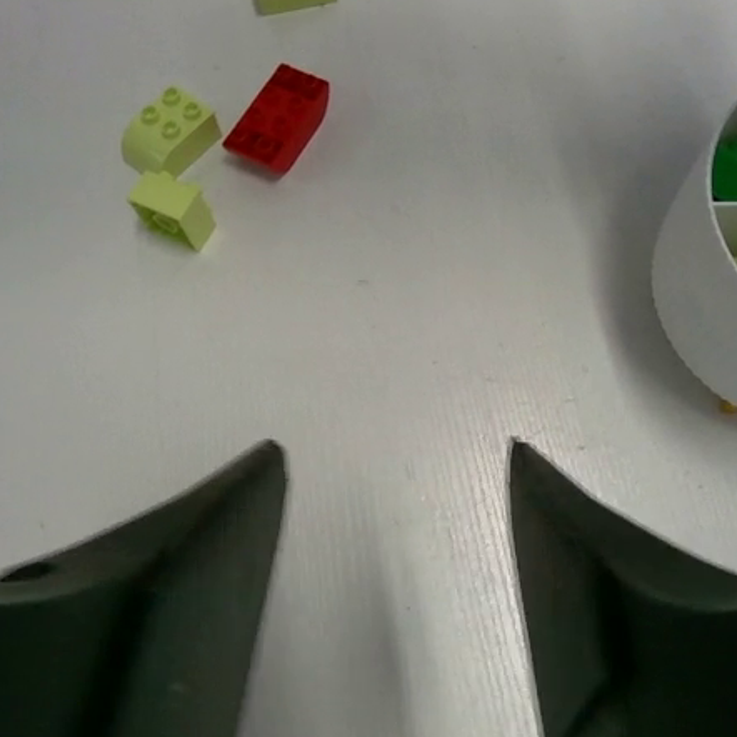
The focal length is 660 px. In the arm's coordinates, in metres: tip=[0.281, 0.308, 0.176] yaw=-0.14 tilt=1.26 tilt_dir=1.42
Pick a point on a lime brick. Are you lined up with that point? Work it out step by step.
Lime brick: pixel (174, 207)
Spot straight below the gripper: (397, 549)
Gap right in the picture: about -0.114 m
Gap up in the picture: about 0.160 m
Picture right, in the arm's axes = (cos(yaw), sin(yaw)) = (cos(-0.14), sin(-0.14)) = (0.990, -0.140)
Picture up, in the arm's axes = (-sin(yaw), cos(yaw)) = (0.140, 0.990)
Move = gap right * picture right + gap up * picture up = -0.114 * (0.990, -0.140) + 0.160 * (0.140, 0.990) = (-0.090, 0.174) m
New position = tip + move = (0.281, 0.308) + (-0.090, 0.174) = (0.191, 0.482) m
Length of the move = sqrt((-0.090)^2 + 0.174^2) = 0.196 m
Lined up (within 0.02 m)? 0.196 >= 0.02, so no
